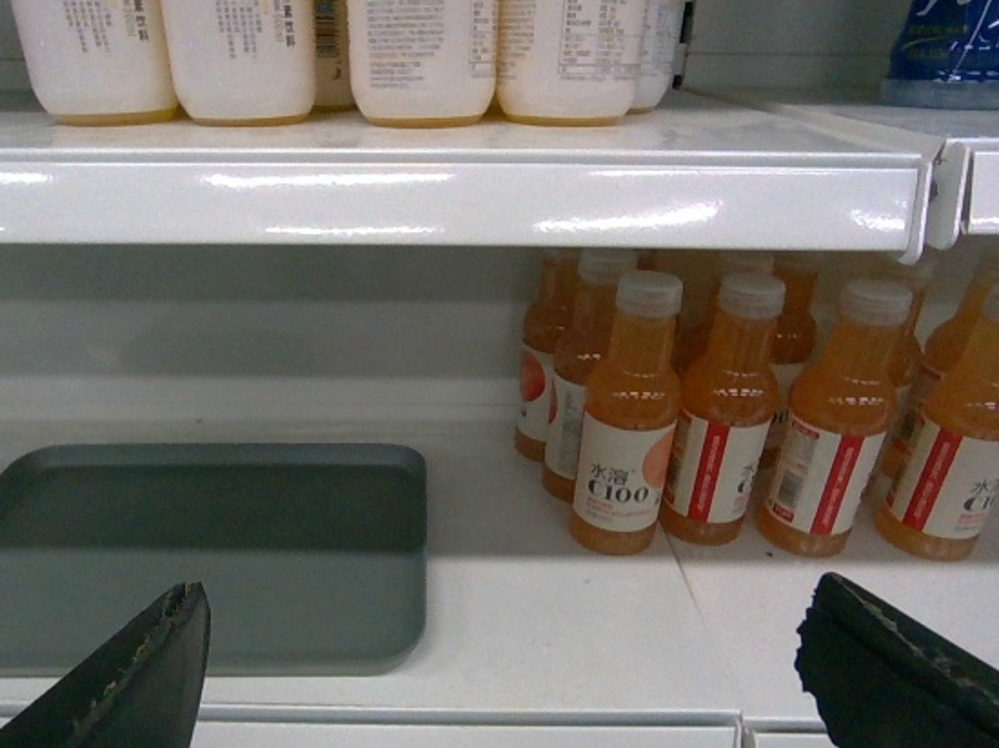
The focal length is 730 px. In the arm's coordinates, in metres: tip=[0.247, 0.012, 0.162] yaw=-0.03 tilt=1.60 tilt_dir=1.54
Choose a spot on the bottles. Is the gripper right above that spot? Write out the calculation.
Bottles: at (725, 418)
Going straight down, the gripper lands: below the image
Offset right in the image: about 0.181 m
Offset up in the image: about 0.359 m
Image right, in the arm's axes = (cos(yaw), sin(yaw)) = (cos(-0.03), sin(-0.03)) = (1.000, -0.030)
Image up, in the arm's axes = (-sin(yaw), cos(yaw)) = (0.030, 1.000)
Move = offset right * image right + offset up * image up = 0.181 * (1.000, -0.030) + 0.359 * (0.030, 1.000) = (0.192, 0.354) m
New position = tip + move = (0.247, 0.012) + (0.192, 0.354) = (0.439, 0.366) m
Length of the move = sqrt(0.192^2 + 0.354^2) = 0.403 m
Lined up (within 0.02 m)? 0.403 >= 0.02, so no
